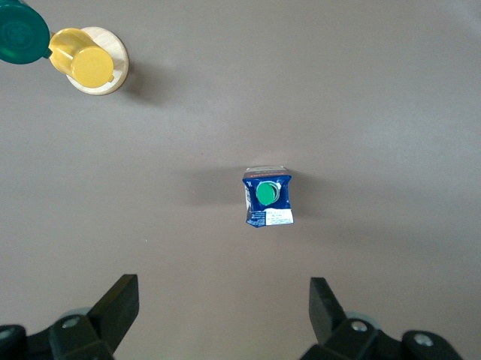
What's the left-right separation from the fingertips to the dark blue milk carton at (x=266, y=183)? 4.3 cm to the right
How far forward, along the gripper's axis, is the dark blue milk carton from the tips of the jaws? about 25.0 cm
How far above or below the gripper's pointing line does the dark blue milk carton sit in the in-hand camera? 4.0 cm up
